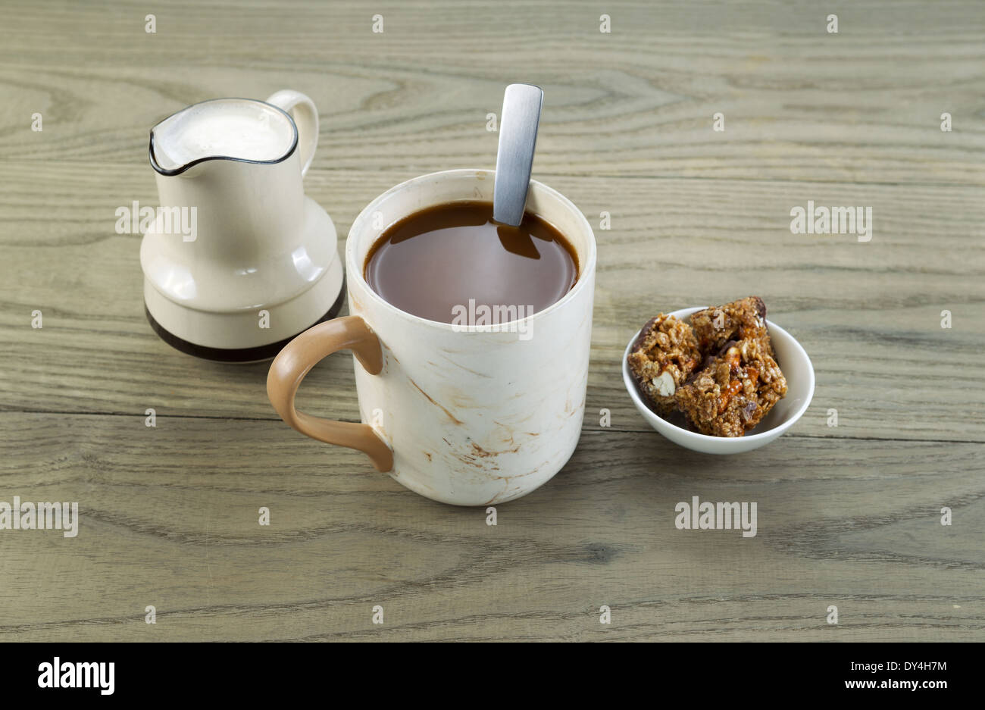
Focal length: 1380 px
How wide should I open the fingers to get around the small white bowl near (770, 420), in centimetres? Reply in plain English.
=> 6.6 cm, roughly.
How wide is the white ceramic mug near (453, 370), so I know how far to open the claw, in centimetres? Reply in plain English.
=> roughly 10.0 cm
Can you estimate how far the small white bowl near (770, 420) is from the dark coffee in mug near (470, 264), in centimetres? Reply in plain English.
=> ~13.5 cm
